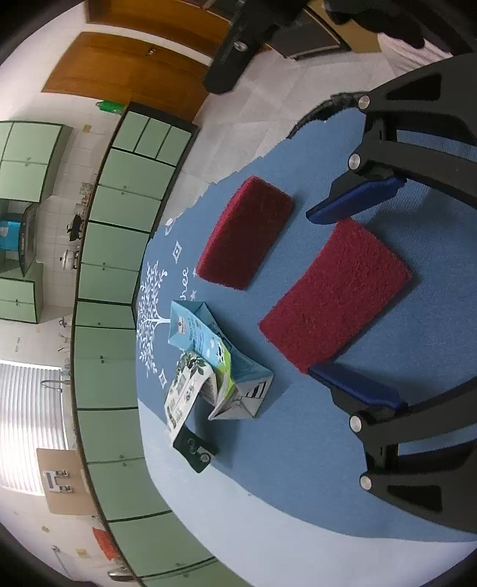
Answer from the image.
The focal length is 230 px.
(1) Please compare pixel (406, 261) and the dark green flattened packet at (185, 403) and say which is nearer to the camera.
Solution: Pixel (406, 261)
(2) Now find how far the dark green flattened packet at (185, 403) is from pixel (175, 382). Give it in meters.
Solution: 0.033 meters
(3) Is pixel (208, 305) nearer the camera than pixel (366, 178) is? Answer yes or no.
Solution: No
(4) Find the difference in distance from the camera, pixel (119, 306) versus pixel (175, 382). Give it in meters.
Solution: 2.097 meters
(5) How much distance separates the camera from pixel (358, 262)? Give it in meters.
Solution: 0.101 meters
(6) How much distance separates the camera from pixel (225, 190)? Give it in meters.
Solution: 0.229 meters
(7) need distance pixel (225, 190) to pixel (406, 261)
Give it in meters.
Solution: 0.198 meters
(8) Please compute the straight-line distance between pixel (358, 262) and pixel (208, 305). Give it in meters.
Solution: 0.157 meters
